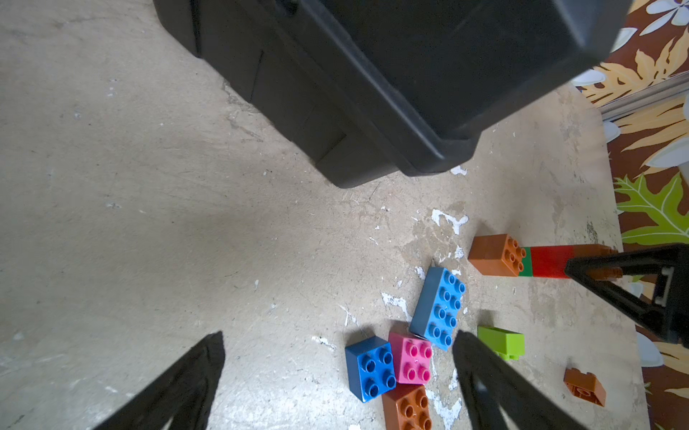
I need the actual distance from pixel column 328, row 129 to pixel column 497, row 351, not the on-screen one. Use a full sentence.
=> A straight line from pixel column 328, row 129 to pixel column 497, row 351 would be 10.5 inches long.
farther from camera: pixel column 328, row 129 than pixel column 560, row 110?
=> No.
Camera distance of pixel column 627, row 44? Use a full sentence.
=> Pixel column 627, row 44 appears at a camera distance of 19.6 inches.
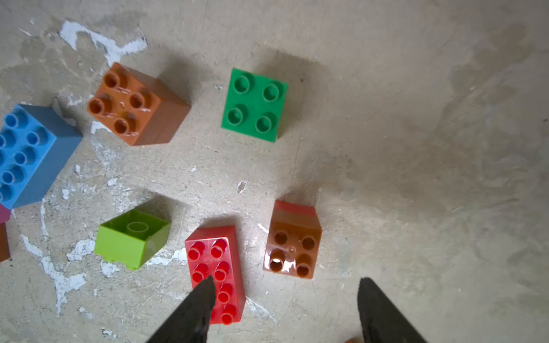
I need the actual distance from pixel column 530, row 227 to pixel column 405, row 164, not the on-screen one. Use a full sentence.
=> A straight line from pixel column 530, row 227 to pixel column 405, row 164 would be 4.4 inches long.
Camera distance of pixel column 256, row 187? Use a full sentence.
=> Pixel column 256, row 187 appears at a camera distance of 6.6 inches.
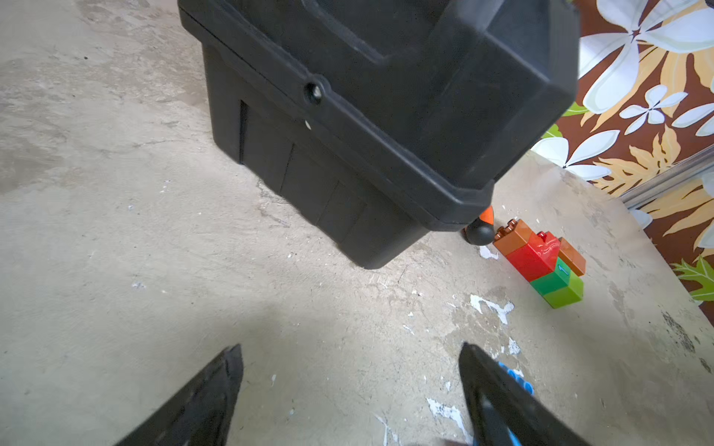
I need the actual distance from pixel column 297, row 270 to pixel column 207, row 64, not the on-screen one. Use a full sentence.
=> A straight line from pixel column 297, row 270 to pixel column 207, row 64 would be 5.6 inches long.
Camera distance of pixel column 623, row 36? Use a full sentence.
=> Pixel column 623, row 36 appears at a camera distance of 17.0 inches.
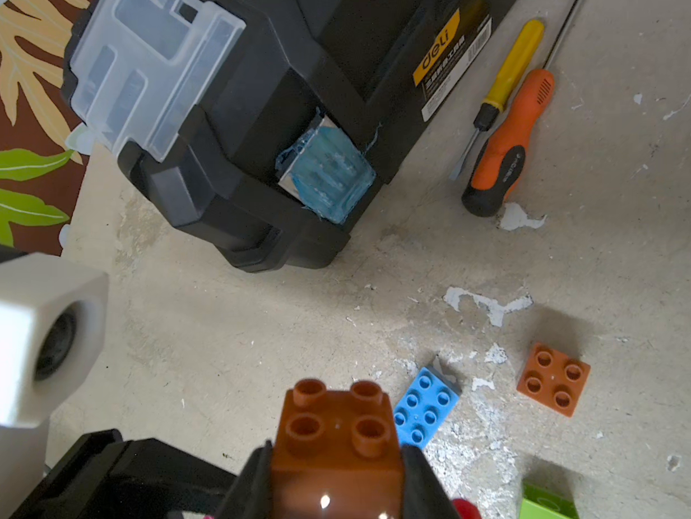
I need the actual distance from pixel column 558, row 467 to pixel column 70, row 7, not the on-screen one. Use a full sentence.
=> A straight line from pixel column 558, row 467 to pixel column 70, row 7 would be 29.3 inches long.
Camera distance of pixel column 70, row 7? Use a full sentence.
=> Pixel column 70, row 7 appears at a camera distance of 20.1 inches.
